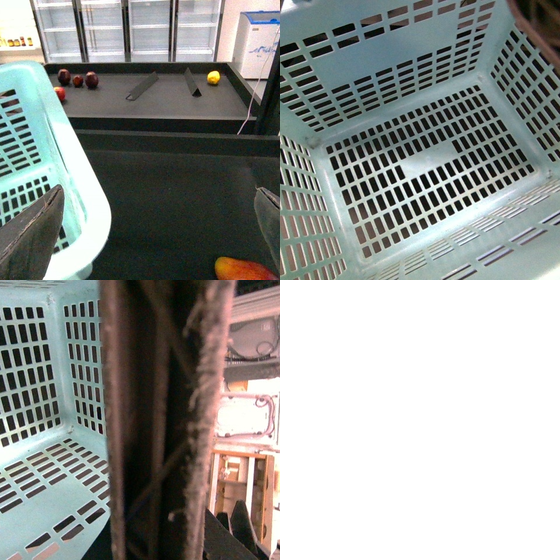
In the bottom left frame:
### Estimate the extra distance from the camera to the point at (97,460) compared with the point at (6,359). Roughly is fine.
0.04 metres

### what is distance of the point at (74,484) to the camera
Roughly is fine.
0.28 metres

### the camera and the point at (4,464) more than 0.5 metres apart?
no

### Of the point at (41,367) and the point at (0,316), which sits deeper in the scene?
the point at (41,367)

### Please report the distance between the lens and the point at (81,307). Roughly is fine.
0.27 metres

